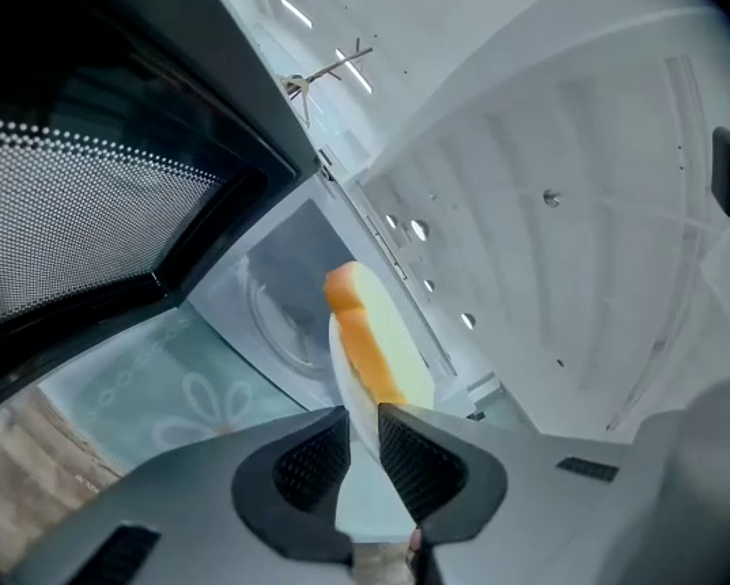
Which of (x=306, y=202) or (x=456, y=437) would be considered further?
(x=306, y=202)

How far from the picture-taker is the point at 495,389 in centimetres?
495.6

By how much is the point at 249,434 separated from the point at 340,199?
20.5cm

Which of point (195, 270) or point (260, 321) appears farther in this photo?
point (260, 321)

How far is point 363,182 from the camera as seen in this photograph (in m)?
5.298

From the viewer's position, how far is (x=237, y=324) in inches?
9.60

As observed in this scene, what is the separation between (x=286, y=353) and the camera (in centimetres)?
28.7

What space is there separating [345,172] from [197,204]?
501.4 cm

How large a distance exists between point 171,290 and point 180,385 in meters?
0.104

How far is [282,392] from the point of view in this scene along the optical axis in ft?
0.971

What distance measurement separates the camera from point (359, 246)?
0.220 metres

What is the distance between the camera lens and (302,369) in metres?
0.302

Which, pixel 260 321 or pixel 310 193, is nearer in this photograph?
pixel 310 193

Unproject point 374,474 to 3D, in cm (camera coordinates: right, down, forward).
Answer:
(2.3, 39.0, 34.7)

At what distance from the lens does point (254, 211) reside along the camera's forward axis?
0.166m

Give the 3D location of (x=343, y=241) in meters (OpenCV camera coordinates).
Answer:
(-0.024, -0.057, 0.225)

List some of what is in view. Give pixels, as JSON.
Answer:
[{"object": "food", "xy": [362, 327]}, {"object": "plate", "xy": [355, 399]}]

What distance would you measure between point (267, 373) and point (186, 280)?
0.554 ft
